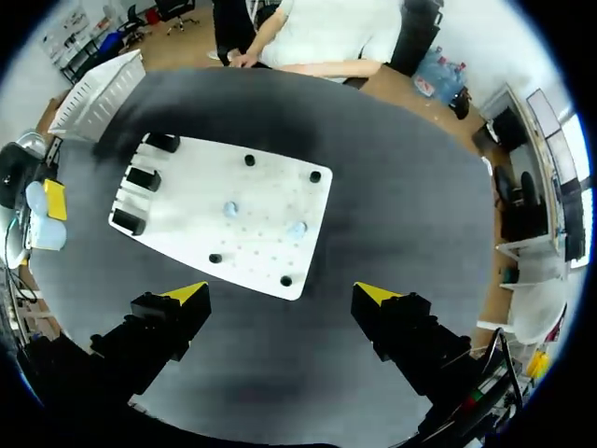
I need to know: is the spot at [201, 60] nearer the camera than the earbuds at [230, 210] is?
no
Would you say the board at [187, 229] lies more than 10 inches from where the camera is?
no
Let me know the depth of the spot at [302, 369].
7.5 inches
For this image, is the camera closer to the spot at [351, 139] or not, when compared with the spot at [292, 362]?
no
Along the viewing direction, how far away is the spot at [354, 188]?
9.3 inches
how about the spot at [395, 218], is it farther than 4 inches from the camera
yes
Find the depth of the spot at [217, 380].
7.1 inches
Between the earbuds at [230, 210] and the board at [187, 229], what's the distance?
2.4 inches
